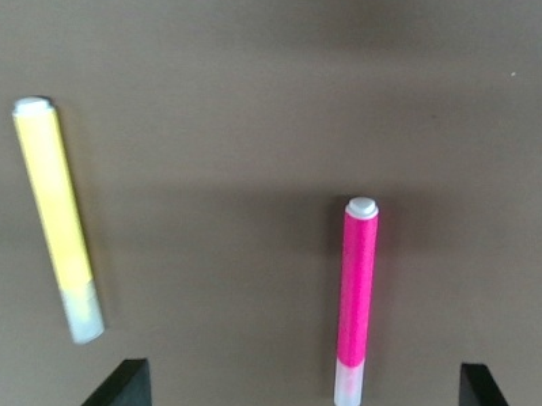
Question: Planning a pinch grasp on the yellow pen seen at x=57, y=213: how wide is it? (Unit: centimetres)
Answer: Close to 1.8 cm.

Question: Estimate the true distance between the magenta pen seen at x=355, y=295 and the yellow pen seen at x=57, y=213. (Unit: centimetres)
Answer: I'd say 15.2 cm.

